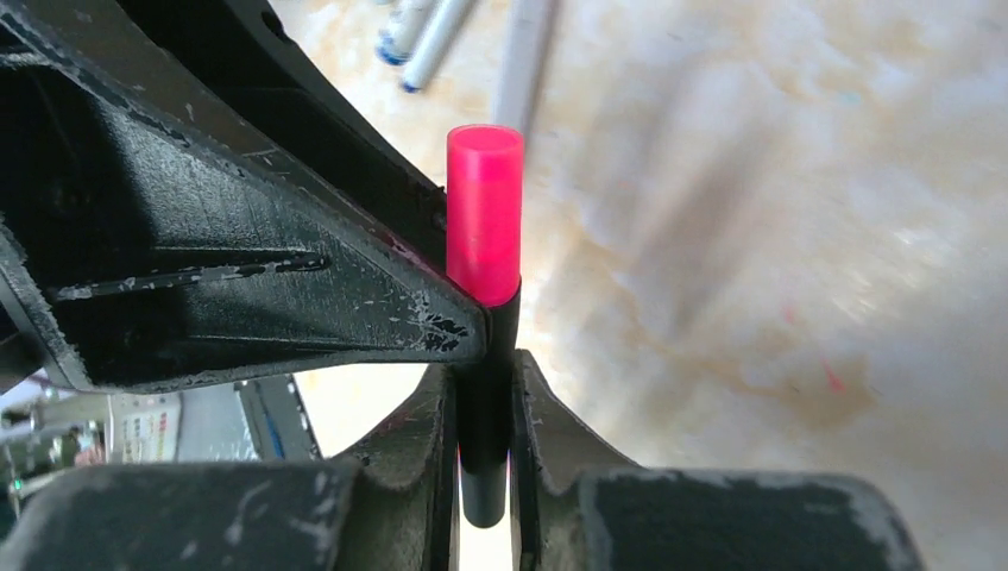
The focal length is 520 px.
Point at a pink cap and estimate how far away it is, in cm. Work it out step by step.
Pixel: (484, 145)
Endpoints: (485, 125), (485, 305)
Span in the image = 305 - 125 = 180 px
Physical span ≈ 3.6 cm
Distance = focal length × physical span / span in the image = 520 × 3.6 / 180 = 10.4 cm
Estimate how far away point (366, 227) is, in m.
0.10
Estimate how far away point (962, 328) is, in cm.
9.7
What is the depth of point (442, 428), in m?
0.09
